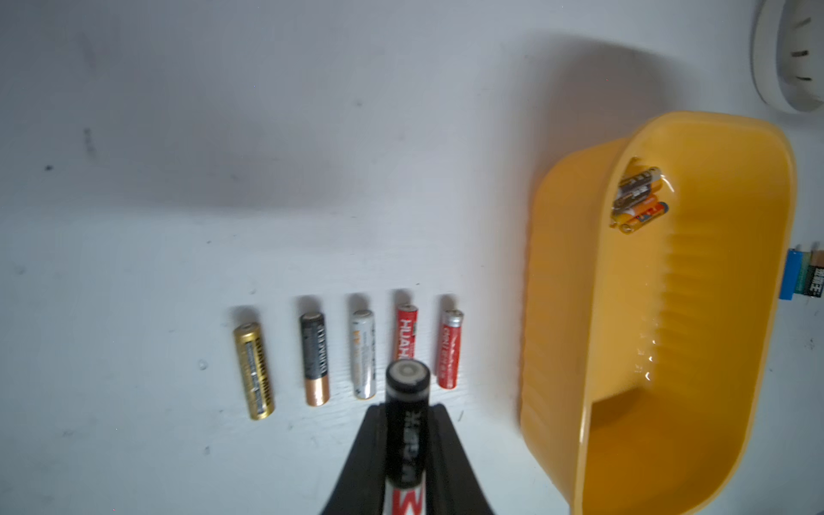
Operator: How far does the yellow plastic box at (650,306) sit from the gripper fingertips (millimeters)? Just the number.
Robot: 262
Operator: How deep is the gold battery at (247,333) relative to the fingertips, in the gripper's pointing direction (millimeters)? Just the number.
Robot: 51
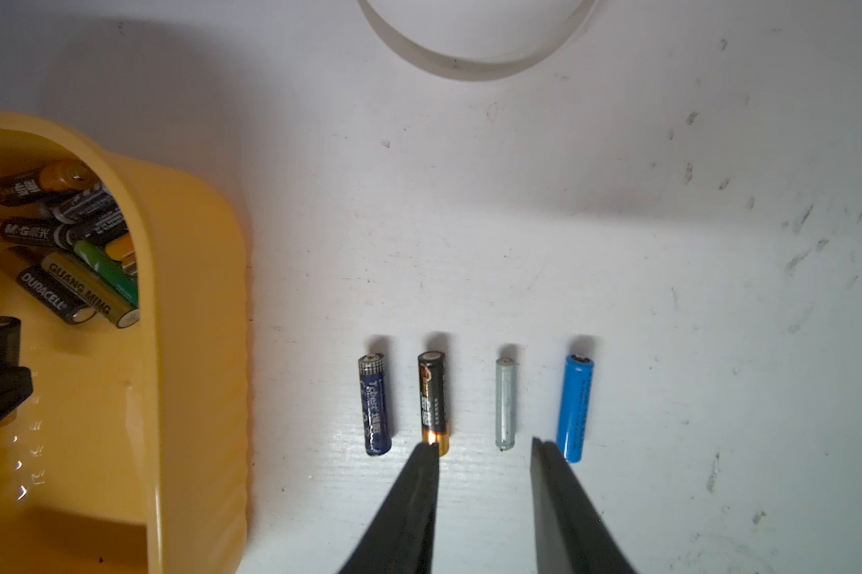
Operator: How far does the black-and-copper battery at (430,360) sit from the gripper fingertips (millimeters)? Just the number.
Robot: 83
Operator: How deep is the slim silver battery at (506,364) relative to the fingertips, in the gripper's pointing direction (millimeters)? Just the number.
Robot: 75
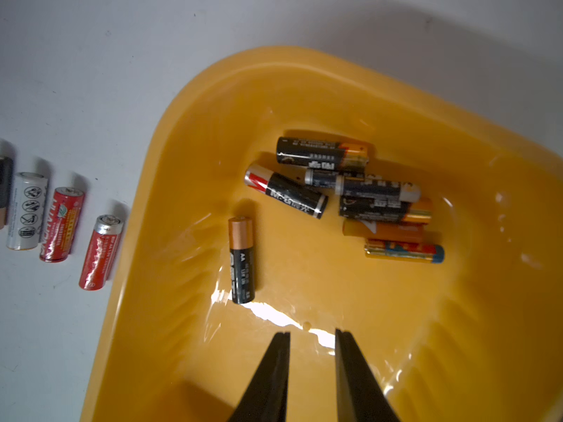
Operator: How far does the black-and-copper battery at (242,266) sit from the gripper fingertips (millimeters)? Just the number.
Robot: 62
